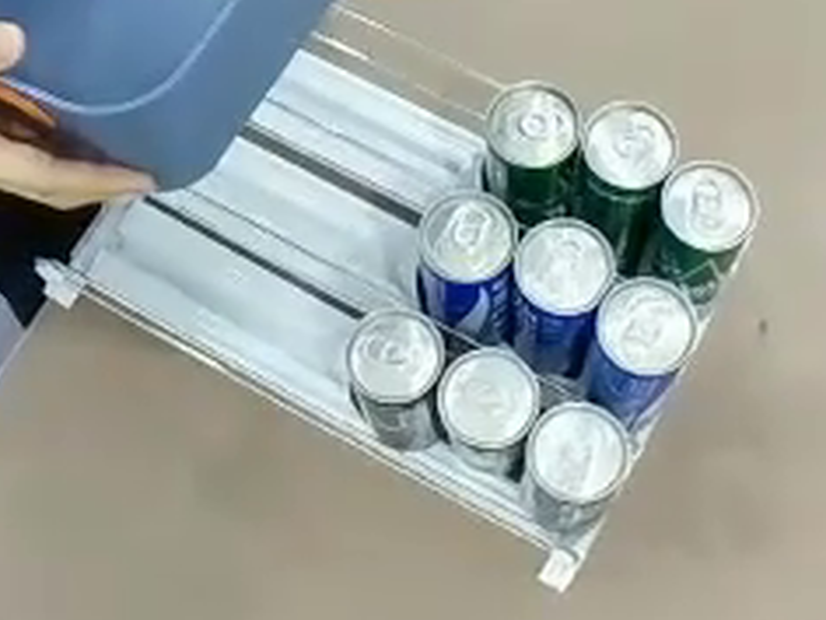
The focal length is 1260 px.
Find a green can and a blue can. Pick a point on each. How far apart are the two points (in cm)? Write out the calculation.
Green can: at (708, 211), depth ≈ 64.5 cm
Blue can: at (649, 327), depth ≈ 62.7 cm
Difference across the image ≈ 7.0 cm
Depth difference = 64.5 - 62.7 = 1.8 cm
Straight-line distance = sqrt(difference across the image^2 + depth difference^2) = sqrt(7.0^2 + 1.8^2) = 7.2 cm
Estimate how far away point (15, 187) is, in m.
0.533
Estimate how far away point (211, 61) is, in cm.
51.4
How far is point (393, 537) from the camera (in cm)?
74.0
